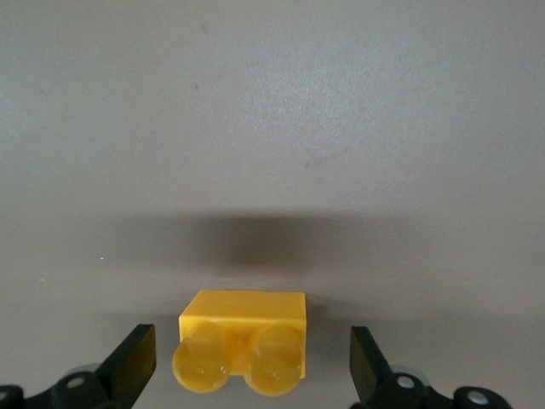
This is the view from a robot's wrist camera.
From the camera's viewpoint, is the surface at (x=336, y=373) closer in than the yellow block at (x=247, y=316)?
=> no
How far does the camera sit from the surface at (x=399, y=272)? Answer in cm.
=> approximately 18.6 cm
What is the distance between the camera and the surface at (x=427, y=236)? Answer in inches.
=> approximately 7.2 in
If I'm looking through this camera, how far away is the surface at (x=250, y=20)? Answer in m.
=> approximately 0.173 m
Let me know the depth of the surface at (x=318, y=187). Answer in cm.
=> approximately 18.2 cm
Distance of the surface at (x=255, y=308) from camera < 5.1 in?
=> no
